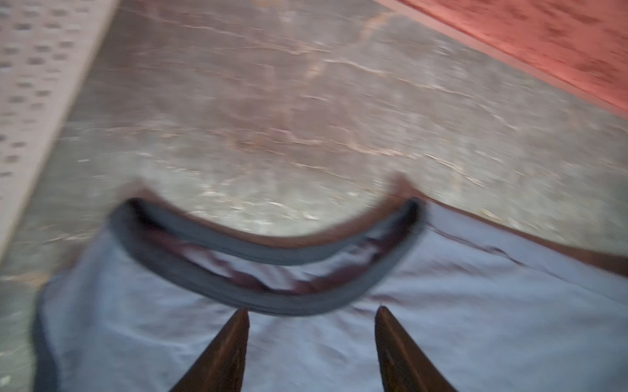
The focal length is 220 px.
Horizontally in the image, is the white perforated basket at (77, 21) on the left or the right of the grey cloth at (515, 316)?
left
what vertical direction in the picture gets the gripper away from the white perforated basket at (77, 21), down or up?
down
